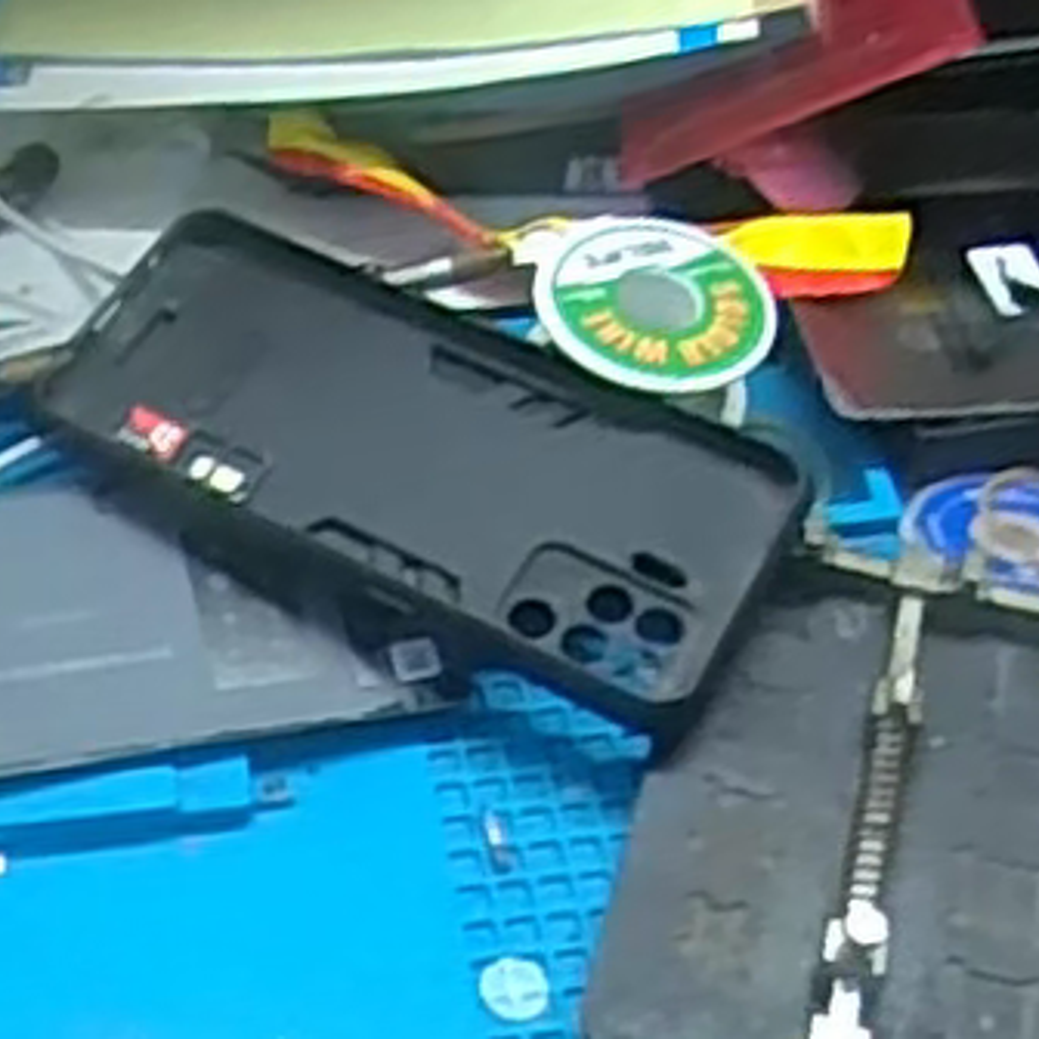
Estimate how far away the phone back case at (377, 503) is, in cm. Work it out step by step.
Edges: (79, 330), (747, 613)
Actual size ≈ 16.1 cm
Size in pixels = √((747 - 79)² + (613 - 330)²) = 725 px
Focal length ≈ 1940 px
Distance = focal length × actual size / size in pixels = 1940 × 16.1 / 725 = 43.1 cm
